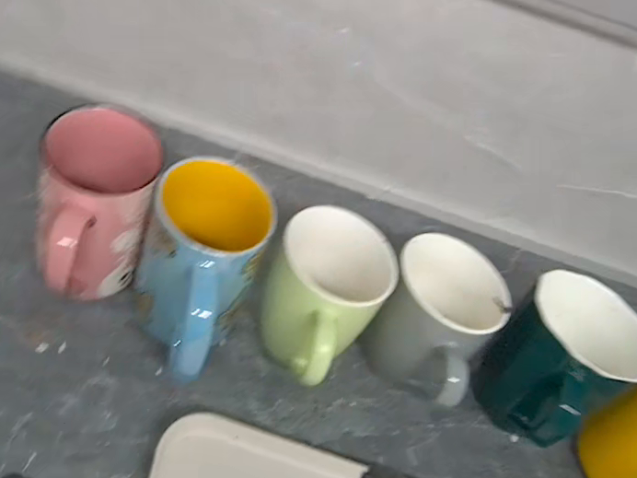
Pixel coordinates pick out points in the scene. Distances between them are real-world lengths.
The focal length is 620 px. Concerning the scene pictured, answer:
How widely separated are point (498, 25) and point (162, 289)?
14.84 inches

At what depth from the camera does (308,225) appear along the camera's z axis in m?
0.470

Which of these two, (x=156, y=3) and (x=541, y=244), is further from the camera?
(x=541, y=244)

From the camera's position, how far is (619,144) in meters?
0.662

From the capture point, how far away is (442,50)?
59.8cm

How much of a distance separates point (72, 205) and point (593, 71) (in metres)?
0.481

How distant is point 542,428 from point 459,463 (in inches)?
2.52

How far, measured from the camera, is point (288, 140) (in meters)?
0.672

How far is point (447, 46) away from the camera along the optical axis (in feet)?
1.956

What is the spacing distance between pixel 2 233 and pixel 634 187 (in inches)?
24.12

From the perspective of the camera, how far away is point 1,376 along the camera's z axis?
0.406 meters

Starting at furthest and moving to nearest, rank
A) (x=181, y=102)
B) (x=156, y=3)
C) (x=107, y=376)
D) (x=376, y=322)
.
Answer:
(x=181, y=102), (x=156, y=3), (x=376, y=322), (x=107, y=376)

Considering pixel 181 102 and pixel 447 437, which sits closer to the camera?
pixel 447 437

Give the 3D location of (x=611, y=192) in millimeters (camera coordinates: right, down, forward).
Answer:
(288, -50, 702)

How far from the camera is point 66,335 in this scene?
0.442 meters

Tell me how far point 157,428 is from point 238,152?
30.1cm

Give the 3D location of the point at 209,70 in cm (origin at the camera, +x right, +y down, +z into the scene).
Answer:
(-11.6, -16.4, 61.7)

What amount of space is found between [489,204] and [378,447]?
12.53 inches

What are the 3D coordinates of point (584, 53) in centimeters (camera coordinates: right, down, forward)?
(23.0, -15.9, 59.9)

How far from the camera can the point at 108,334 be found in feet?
1.500

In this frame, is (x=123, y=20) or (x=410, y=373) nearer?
(x=410, y=373)

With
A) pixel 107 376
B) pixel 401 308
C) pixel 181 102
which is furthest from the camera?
pixel 181 102

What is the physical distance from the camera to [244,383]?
0.480 m
